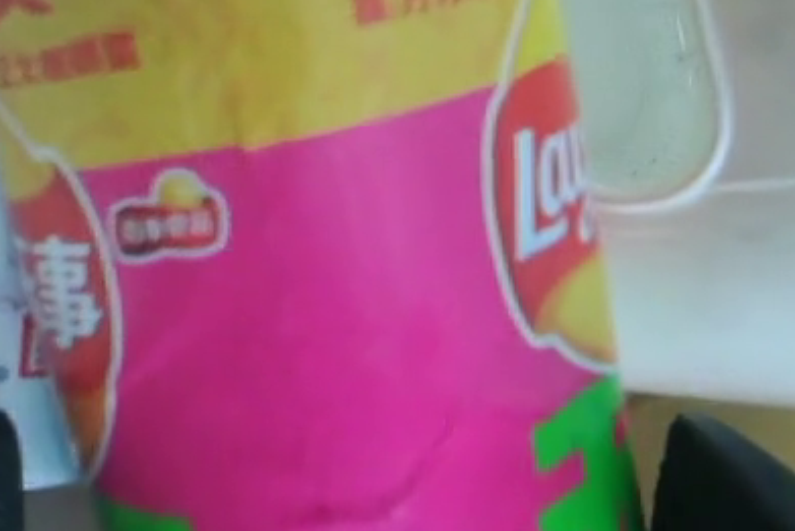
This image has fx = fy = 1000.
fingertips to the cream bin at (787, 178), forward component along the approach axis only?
about 1.1 cm
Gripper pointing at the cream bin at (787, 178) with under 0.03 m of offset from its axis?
no
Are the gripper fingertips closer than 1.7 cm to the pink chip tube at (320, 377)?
no
